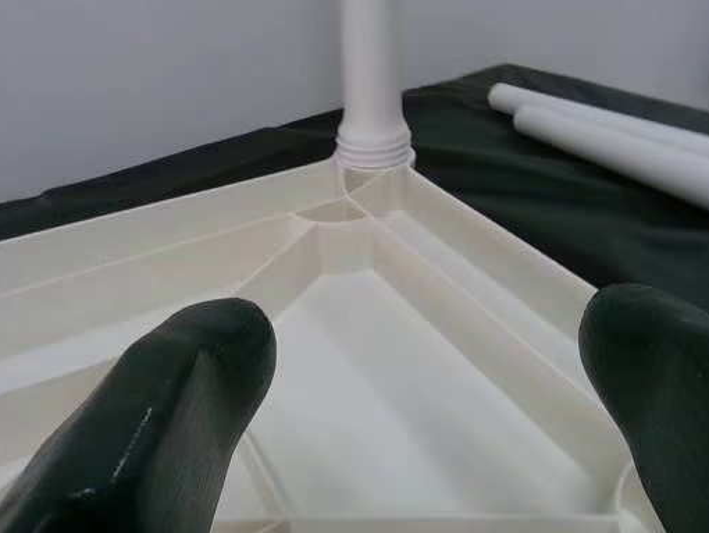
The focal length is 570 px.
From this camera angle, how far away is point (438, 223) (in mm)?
336

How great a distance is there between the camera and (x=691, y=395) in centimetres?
6.9

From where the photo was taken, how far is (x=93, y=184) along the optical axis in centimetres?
42.3

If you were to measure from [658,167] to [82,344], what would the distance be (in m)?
0.386

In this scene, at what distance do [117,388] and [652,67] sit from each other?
94.4 cm

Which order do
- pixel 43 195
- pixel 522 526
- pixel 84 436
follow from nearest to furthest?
pixel 84 436
pixel 522 526
pixel 43 195

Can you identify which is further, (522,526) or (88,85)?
(88,85)

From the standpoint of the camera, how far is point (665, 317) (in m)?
0.078

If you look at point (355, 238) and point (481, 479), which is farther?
point (355, 238)

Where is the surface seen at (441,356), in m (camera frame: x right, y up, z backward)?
(0.039, -0.041, -0.256)

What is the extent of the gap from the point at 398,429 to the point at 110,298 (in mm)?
159

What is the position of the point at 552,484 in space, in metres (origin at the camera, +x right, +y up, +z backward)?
(0.072, -0.079, -0.201)

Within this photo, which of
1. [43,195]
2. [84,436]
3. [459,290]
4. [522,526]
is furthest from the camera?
[43,195]

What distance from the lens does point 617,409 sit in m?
0.091

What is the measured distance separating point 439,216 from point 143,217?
0.167 meters

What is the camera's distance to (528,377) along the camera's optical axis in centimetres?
23.2

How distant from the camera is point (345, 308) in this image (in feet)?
0.941

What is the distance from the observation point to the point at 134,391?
0.214 feet

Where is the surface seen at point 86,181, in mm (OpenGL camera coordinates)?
(-199, 63, -429)

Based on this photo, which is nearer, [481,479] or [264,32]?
[481,479]

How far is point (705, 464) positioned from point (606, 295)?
1.35 inches

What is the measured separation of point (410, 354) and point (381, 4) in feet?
0.717

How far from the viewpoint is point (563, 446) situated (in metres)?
0.213
